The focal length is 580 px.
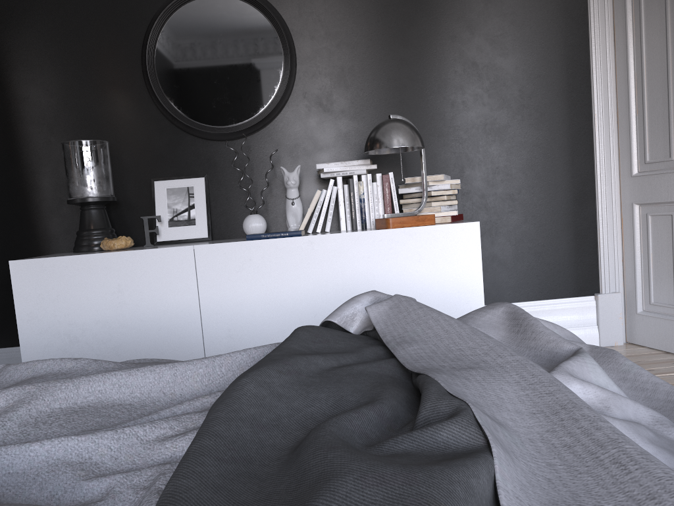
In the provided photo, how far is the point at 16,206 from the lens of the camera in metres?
3.55

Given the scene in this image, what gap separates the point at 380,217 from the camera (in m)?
3.32

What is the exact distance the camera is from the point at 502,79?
3607mm

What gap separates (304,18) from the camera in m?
3.53

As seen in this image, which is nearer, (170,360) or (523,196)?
(170,360)

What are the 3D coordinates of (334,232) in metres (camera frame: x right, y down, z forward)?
(-0.02, -0.18, 3.25)

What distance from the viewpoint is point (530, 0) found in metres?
3.57

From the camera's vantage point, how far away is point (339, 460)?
54 centimetres

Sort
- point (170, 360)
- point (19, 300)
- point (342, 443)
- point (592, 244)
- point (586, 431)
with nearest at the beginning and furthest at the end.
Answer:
point (342, 443), point (586, 431), point (170, 360), point (19, 300), point (592, 244)

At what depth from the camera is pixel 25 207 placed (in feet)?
11.6

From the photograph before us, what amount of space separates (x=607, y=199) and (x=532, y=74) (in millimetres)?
913

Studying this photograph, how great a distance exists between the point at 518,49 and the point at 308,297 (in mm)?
2044

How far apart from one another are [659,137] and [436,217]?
1414mm

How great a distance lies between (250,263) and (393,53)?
1.62 metres

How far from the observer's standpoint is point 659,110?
3.37 metres

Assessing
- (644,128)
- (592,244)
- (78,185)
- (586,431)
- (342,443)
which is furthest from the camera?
(592,244)

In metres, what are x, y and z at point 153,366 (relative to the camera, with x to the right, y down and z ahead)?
(-0.35, 0.19, 1.12)

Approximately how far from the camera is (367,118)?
359 centimetres

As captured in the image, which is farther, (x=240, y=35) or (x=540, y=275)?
(x=540, y=275)

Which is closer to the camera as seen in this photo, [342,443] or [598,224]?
[342,443]

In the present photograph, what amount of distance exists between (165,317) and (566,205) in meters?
2.51

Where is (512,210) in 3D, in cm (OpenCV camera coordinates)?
(111, -34, 368)

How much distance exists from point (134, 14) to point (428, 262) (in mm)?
2287
